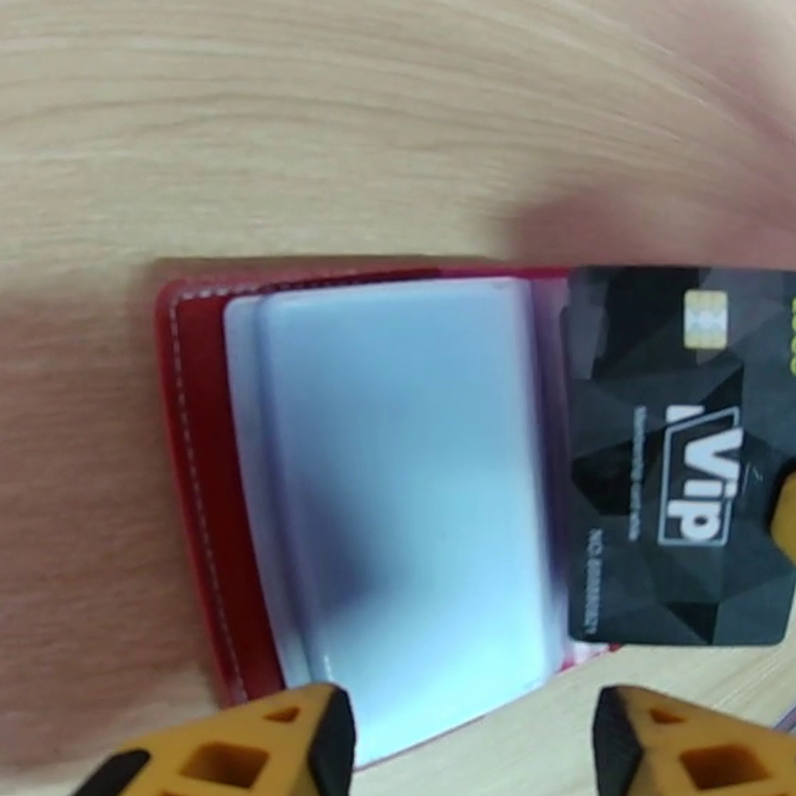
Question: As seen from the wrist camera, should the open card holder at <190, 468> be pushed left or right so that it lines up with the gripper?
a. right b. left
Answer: a

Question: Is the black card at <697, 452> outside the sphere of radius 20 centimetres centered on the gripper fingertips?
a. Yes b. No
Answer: b

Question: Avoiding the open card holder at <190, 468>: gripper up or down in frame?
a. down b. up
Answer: a

